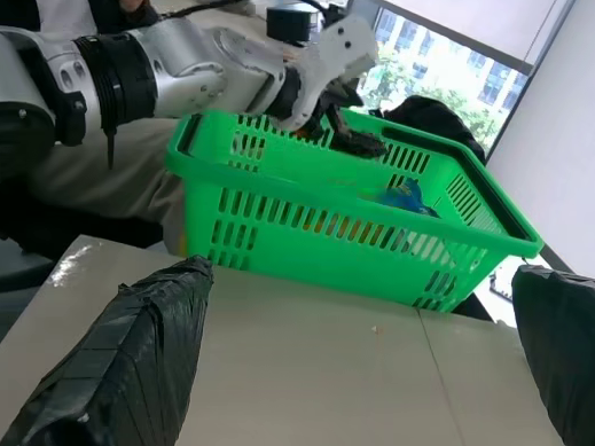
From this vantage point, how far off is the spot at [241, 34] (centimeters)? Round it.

About 34 centimeters.

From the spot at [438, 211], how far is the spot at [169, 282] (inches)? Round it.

That's roughly 27 inches.

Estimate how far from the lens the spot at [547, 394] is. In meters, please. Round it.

Roughly 0.08 meters.

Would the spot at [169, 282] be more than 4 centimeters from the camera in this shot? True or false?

true

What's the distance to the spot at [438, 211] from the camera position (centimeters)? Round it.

Estimated at 71 centimeters.

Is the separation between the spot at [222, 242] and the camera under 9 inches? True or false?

false

